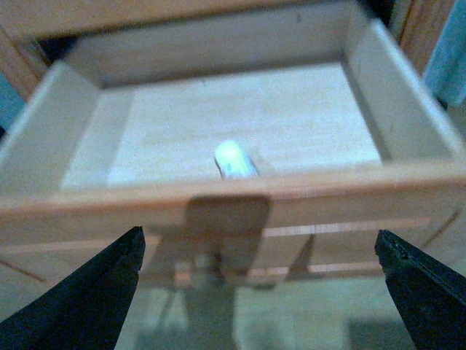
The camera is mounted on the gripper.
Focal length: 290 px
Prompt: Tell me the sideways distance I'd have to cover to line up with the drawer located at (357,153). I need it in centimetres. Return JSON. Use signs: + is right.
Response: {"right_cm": 12.6}

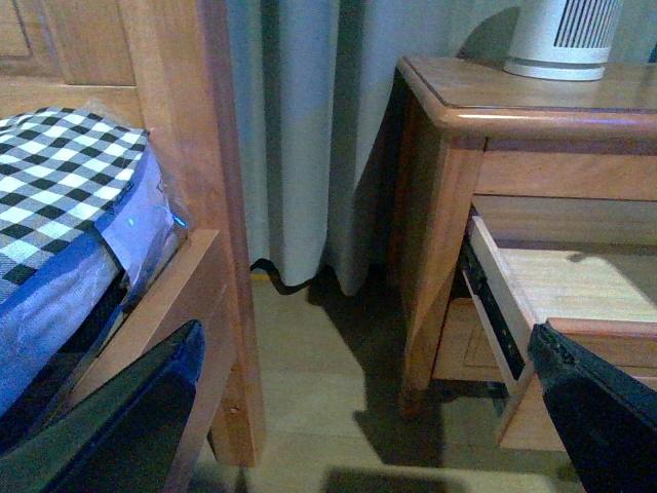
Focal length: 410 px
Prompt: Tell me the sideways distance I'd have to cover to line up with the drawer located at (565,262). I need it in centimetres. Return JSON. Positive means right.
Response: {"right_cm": 24.0}

